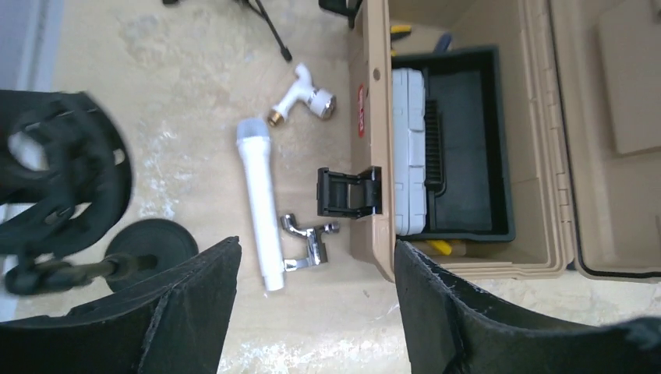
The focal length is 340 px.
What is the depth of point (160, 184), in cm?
45.0
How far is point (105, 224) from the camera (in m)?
0.173
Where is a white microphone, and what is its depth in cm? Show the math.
Location: (253, 139)
Endpoints: (251, 118), (269, 291)
Apparent size = sqrt((269 - 251)**2 + (291 - 118)**2) = 174 px
Physical size ~ 23.5 cm
Distance from the camera = focal length * physical size / apparent size = 340 * 23.5 / 174 = 45.9 cm
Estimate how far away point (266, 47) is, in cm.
52.3
